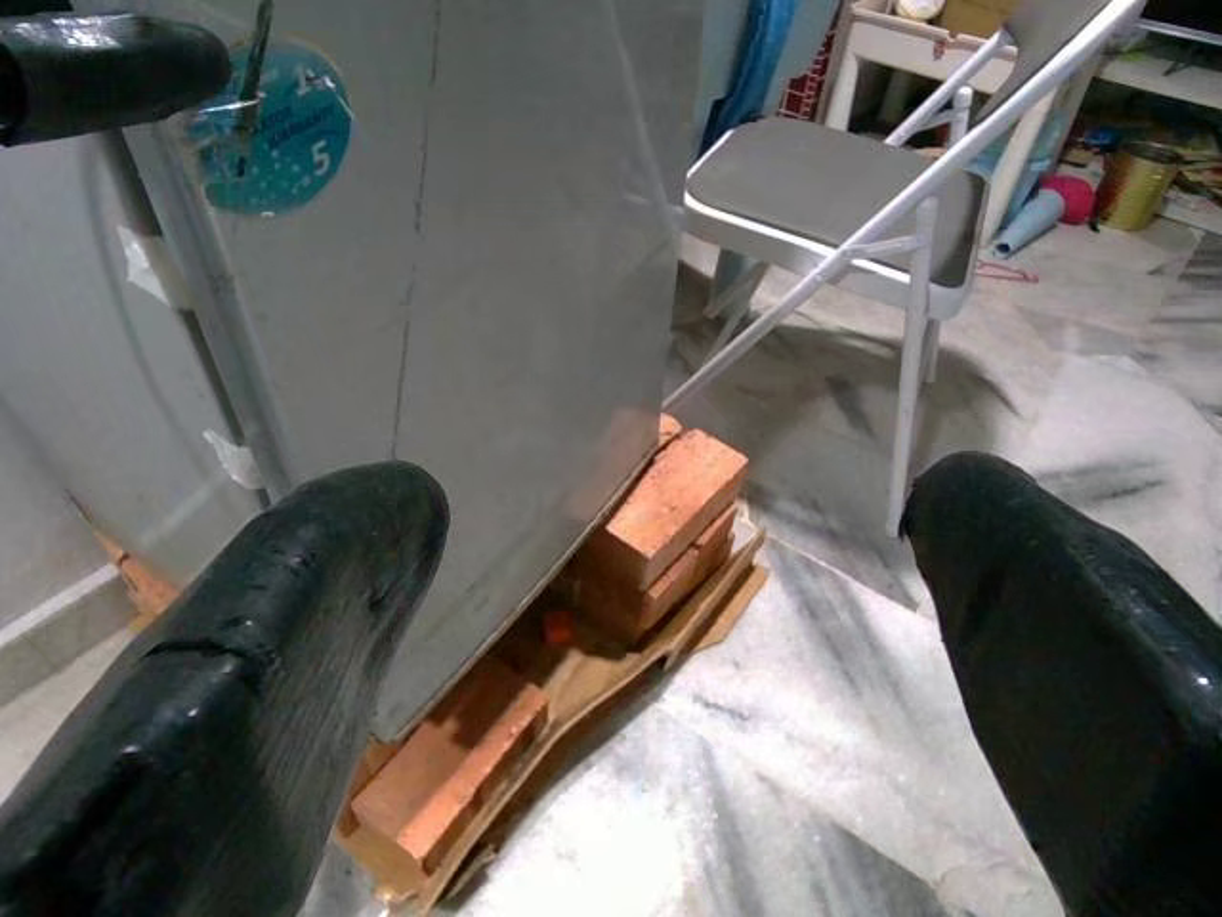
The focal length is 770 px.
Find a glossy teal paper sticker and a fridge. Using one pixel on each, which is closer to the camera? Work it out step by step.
Glossy teal paper sticker: at (283, 128), depth ≈ 31.8 cm
Fridge: at (518, 285), depth ≈ 51.4 cm
Depths: 31.8 < 51.4
Answer: glossy teal paper sticker
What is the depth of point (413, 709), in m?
0.637
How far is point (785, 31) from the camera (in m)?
1.032
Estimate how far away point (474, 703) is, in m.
0.806
